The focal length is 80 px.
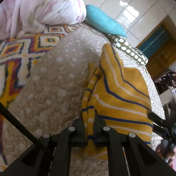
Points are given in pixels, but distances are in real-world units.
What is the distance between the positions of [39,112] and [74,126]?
2.81 inches

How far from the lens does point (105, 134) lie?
0.069 meters

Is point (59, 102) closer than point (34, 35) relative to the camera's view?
Yes

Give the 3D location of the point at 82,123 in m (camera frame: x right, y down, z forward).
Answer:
(-0.006, 0.040, 0.086)

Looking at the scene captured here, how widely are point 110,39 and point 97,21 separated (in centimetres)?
19.6

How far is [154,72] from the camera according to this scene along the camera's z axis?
6.759 ft

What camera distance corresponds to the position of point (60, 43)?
0.796 feet

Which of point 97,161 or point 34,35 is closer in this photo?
point 97,161

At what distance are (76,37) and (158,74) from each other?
9.028ft

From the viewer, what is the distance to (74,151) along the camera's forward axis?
106mm

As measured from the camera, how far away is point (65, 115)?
134mm

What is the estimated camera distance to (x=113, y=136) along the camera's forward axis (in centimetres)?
6.1

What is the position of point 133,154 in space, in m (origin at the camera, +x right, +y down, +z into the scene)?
(0.034, 0.049, 0.040)

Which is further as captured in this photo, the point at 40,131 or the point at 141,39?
the point at 141,39

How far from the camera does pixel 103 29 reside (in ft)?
1.850

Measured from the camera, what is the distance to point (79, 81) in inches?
7.48

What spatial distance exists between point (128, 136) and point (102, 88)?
92mm
